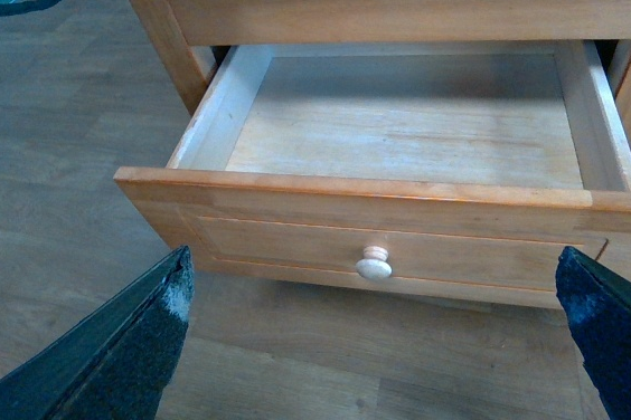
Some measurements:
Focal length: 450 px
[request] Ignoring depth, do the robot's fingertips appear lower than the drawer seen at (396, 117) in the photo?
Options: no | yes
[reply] yes
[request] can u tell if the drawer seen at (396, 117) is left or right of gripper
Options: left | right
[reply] right
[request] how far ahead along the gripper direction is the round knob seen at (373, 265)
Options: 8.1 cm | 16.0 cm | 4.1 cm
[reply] 16.0 cm
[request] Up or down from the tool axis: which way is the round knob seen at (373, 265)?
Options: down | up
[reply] down
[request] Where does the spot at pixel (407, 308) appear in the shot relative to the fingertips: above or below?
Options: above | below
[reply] below
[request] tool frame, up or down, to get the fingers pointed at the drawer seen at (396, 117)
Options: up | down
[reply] down
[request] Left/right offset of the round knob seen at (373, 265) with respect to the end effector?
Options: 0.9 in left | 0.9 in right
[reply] 0.9 in right
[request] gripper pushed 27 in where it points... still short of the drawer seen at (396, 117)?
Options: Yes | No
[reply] No
